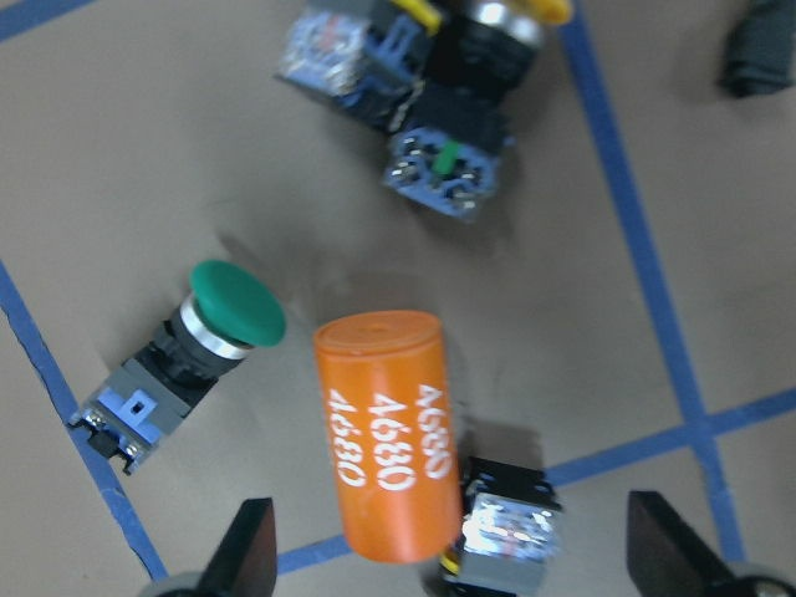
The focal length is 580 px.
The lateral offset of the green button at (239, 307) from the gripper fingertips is 6.7 cm left.
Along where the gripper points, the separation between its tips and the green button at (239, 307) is 3.9 cm.
